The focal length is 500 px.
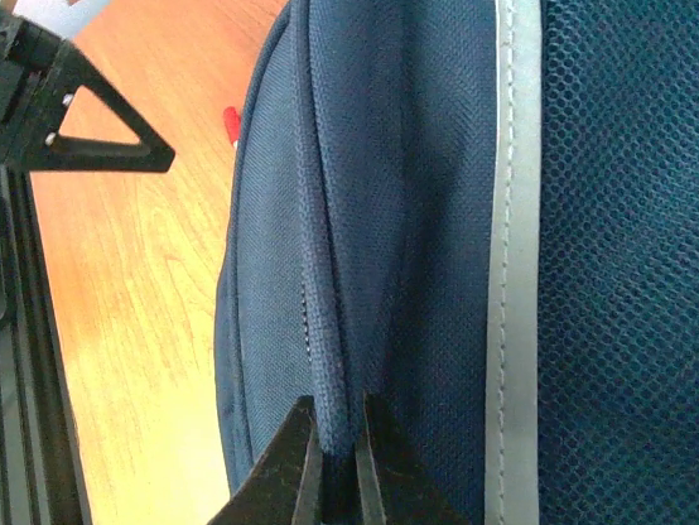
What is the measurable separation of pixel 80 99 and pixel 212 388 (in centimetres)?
43.8

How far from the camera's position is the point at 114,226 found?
43.7 centimetres

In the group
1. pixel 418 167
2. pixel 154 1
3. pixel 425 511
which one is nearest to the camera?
pixel 425 511

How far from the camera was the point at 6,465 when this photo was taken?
386 millimetres

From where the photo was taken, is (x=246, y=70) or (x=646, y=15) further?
(x=246, y=70)

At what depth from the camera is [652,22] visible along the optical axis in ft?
0.382

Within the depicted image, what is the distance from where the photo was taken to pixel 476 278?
0.117 m

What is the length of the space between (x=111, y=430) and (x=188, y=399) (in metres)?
0.072

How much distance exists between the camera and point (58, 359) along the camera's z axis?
0.406 m

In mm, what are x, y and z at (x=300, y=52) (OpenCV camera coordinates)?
(-11, -48, 110)

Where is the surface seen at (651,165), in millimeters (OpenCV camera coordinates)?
(70, -22, 115)

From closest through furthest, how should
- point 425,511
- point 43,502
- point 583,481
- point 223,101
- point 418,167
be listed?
point 425,511 → point 583,481 → point 418,167 → point 43,502 → point 223,101

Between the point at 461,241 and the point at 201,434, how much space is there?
0.824 feet

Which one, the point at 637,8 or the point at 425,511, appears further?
the point at 637,8

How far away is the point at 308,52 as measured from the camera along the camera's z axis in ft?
0.359

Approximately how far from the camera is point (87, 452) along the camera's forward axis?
0.349 m

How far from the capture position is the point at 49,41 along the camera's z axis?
0.222 meters

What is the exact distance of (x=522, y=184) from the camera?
0.375 feet

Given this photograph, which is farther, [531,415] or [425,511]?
[531,415]

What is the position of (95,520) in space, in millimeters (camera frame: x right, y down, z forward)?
(-169, 171, 325)

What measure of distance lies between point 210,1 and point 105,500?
1.556 ft

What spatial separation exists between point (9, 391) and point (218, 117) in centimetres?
30.0

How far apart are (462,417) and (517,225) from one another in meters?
0.045
